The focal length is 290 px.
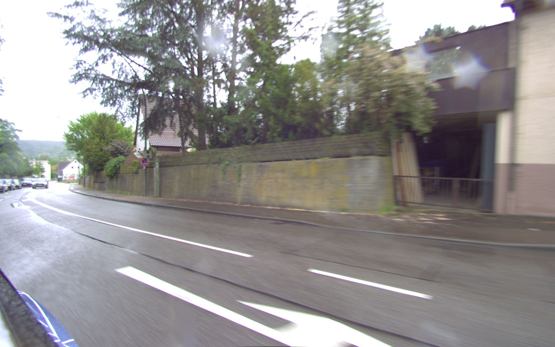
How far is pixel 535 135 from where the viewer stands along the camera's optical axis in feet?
27.3

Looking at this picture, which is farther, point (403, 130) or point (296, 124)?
point (296, 124)

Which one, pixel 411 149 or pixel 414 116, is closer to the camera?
pixel 414 116

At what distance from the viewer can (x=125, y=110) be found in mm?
17501

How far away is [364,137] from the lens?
1025 centimetres

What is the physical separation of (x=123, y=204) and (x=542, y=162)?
60.6 ft

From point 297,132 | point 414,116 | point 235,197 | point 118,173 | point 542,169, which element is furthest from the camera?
point 118,173

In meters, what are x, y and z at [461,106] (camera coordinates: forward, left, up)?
(9.47, -6.18, 2.10)

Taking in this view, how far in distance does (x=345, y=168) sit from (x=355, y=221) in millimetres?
1886

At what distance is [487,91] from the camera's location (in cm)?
900

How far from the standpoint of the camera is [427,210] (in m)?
9.99

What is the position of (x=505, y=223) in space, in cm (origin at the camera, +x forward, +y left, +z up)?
(766, -617, -133)

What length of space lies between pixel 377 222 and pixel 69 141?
3839cm

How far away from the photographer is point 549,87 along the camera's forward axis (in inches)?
320

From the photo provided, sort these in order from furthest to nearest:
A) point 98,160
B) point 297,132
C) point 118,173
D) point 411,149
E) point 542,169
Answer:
point 98,160
point 118,173
point 297,132
point 411,149
point 542,169

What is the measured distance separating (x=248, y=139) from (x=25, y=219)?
31.5 feet

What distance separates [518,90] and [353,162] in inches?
203

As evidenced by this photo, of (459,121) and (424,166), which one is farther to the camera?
(424,166)

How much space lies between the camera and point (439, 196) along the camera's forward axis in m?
12.5

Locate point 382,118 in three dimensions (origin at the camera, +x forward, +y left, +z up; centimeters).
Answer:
(1092, -415, 199)

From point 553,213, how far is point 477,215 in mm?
1761

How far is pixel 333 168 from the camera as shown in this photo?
429 inches

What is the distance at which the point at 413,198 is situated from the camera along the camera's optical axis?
11139mm
